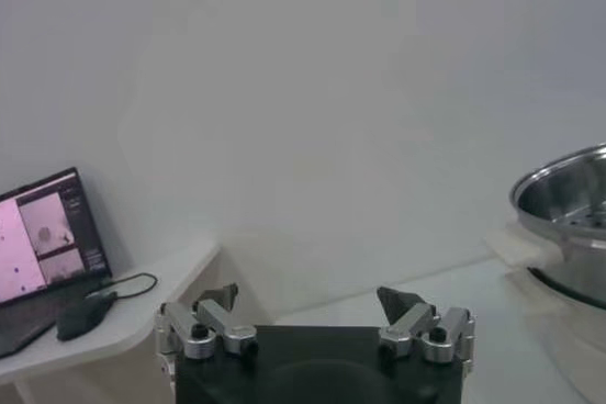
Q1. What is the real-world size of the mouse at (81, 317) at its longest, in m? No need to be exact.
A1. Approximately 0.11m

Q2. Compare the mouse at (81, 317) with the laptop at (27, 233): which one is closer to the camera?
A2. The mouse

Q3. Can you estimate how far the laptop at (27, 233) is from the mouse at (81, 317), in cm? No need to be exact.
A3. Approximately 41cm

